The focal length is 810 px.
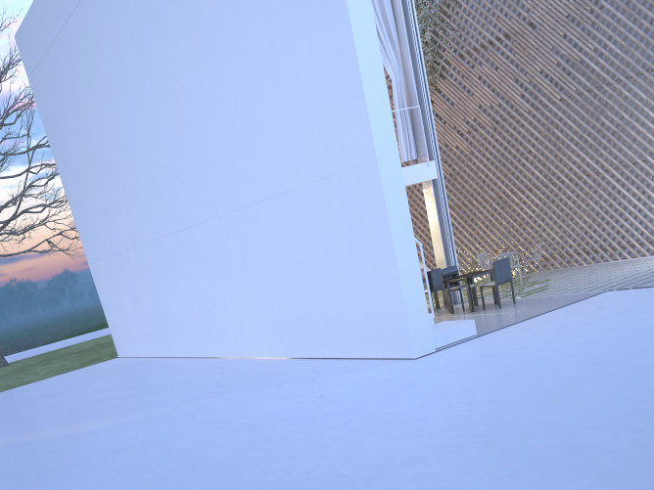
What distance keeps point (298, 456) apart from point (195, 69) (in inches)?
191

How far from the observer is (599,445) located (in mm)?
3133

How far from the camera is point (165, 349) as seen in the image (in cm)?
1068

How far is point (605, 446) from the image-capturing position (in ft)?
10.2

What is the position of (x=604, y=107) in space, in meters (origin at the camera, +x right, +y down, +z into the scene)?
(2.79, -1.28, 9.19)

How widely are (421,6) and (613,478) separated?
8.72 metres

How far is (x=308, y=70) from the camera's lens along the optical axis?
6.59 m

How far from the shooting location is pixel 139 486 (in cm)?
420

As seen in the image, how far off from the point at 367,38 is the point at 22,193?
11530 millimetres

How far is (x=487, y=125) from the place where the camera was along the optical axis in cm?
1039

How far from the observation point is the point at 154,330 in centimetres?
1087

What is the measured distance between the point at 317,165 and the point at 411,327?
1.46 m

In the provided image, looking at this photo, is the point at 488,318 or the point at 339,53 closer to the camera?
the point at 339,53

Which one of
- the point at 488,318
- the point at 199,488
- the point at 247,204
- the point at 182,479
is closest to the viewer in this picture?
the point at 199,488

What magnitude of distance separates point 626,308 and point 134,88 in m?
5.65

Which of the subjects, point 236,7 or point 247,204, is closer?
point 236,7

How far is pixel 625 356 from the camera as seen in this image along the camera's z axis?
459cm

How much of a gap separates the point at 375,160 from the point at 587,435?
125 inches

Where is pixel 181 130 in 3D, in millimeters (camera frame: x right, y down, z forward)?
(-1402, -1017, 8673)

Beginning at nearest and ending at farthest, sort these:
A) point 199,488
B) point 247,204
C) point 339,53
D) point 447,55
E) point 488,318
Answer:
point 199,488
point 339,53
point 488,318
point 247,204
point 447,55

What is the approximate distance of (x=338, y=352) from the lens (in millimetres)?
7019

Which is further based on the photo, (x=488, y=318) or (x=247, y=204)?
(x=247, y=204)

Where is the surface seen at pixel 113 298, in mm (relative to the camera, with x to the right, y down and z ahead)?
(-3059, 740, 12017)
